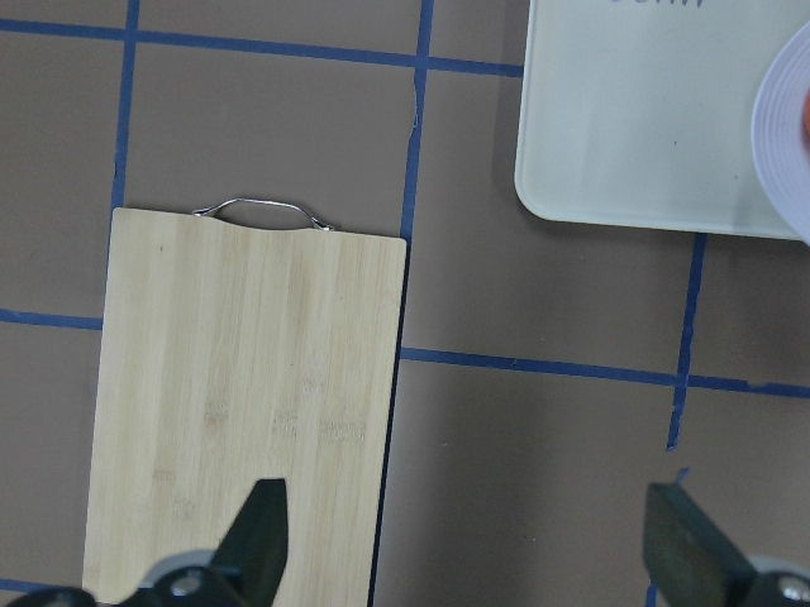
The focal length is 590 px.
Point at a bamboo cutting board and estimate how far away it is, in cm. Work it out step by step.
Pixel: (248, 340)
Edge pixels: (96, 403), (385, 431)
Apparent span = √((385 - 96)² + (431 - 403)²) = 290 px
Actual span ≈ 23.7 cm
Distance = focal length · actual span / apparent span = 590 · 23.7 / 290 = 48.2 cm
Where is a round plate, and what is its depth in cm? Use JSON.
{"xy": [780, 142], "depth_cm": 47.0}
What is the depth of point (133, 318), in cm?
47.5
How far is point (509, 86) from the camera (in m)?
0.474
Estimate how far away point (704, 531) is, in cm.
12.0
